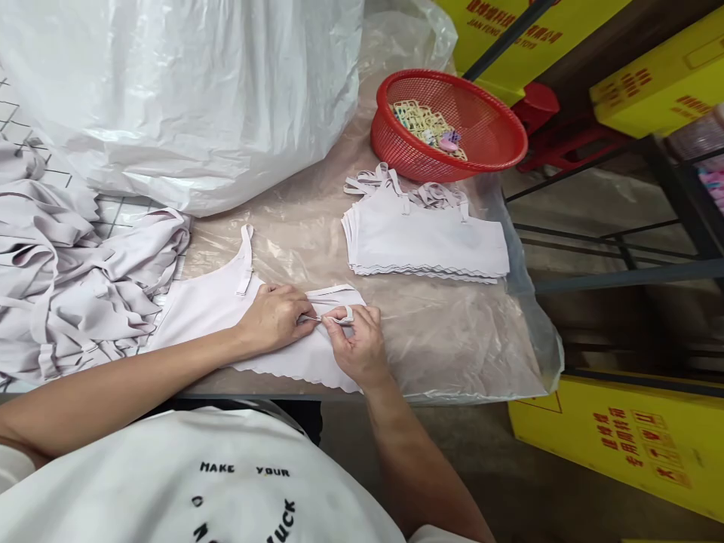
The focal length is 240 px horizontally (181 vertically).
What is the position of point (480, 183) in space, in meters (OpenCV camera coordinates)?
(0.242, -0.260, 0.653)

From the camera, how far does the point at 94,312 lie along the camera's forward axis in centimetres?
17.6

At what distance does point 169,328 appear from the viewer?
23.4 centimetres

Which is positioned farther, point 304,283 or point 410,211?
point 410,211

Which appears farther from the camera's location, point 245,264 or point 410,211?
point 410,211

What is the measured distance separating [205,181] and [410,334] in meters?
0.412

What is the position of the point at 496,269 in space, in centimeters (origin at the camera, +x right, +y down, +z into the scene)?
(22.6, -0.4, 54.3)

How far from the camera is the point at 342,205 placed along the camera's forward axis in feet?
1.478

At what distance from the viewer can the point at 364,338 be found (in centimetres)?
30.5

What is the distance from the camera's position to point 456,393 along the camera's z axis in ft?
1.410

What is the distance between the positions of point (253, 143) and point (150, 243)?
0.633ft

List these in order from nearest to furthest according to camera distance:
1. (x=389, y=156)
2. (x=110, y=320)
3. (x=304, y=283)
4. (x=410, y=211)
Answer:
1. (x=110, y=320)
2. (x=304, y=283)
3. (x=410, y=211)
4. (x=389, y=156)

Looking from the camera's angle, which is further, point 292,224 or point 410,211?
point 410,211

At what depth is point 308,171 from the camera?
40.4 cm

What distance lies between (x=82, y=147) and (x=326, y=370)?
1.461 feet

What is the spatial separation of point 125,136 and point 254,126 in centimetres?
12.6

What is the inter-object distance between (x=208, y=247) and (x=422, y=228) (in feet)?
1.175

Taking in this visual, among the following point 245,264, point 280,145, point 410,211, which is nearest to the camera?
point 280,145

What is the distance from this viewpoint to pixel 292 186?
38.8 centimetres

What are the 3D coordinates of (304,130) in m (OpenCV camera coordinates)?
(-0.070, -0.230, 0.289)

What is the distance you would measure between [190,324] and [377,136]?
0.558m

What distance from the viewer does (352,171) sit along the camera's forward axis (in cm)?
49.8

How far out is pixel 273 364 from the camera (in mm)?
292
